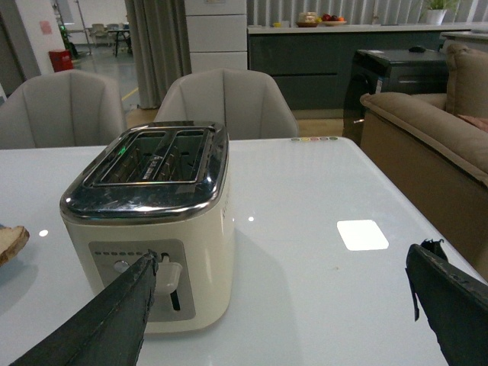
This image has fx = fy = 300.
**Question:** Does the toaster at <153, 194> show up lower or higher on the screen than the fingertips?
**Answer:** Higher

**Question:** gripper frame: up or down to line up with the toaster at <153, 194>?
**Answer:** Down

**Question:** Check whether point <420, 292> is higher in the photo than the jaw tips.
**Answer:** No

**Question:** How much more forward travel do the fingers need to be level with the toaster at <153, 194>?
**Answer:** 157 mm

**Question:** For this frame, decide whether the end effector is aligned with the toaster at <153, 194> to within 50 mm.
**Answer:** No

